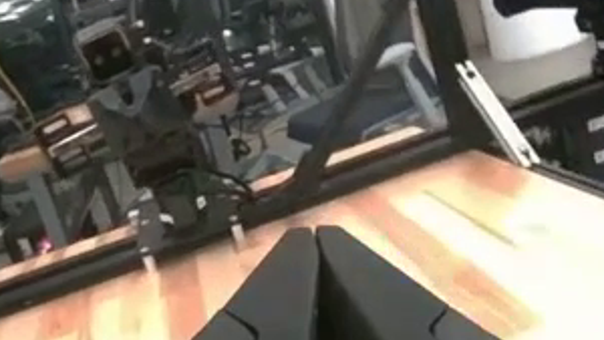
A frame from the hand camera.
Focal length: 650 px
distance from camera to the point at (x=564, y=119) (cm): 82.8
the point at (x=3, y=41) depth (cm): 404.8
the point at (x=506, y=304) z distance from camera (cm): 48.4
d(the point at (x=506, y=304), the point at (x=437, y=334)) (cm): 44.1
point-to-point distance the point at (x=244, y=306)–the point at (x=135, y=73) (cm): 55.1
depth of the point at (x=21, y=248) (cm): 247.1
